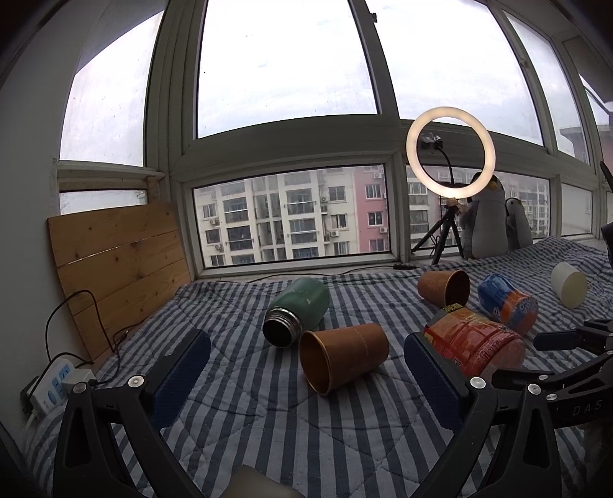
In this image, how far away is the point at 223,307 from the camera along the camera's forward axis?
0.470m

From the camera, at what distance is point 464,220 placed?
62.5cm

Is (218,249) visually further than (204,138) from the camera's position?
Yes

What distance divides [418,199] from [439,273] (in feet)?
1.323

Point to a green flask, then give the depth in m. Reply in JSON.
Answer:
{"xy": [299, 310], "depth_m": 0.314}

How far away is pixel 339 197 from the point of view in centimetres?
70.3

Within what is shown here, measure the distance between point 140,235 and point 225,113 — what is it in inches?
17.77

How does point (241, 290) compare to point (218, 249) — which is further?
point (218, 249)

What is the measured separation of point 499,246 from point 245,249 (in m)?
0.837

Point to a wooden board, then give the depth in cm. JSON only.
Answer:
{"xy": [119, 264], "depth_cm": 39.6}

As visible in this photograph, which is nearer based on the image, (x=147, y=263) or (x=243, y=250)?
(x=147, y=263)

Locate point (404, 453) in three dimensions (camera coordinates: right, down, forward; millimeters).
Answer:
(80, 158, 133)

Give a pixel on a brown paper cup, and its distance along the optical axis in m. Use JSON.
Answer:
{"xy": [345, 356], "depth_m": 0.211}

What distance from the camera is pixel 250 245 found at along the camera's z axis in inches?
29.70

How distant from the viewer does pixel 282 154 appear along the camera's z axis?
61.9 centimetres

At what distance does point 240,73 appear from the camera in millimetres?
569

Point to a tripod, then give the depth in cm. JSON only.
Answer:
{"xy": [451, 212], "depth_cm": 57.2}

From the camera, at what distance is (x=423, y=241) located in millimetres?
665

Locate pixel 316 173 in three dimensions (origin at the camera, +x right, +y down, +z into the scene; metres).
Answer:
(0.026, -0.268, 0.685)

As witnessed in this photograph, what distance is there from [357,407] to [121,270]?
51.8 centimetres

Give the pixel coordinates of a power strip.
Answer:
(54, 387)

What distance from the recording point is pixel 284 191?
27.69 inches
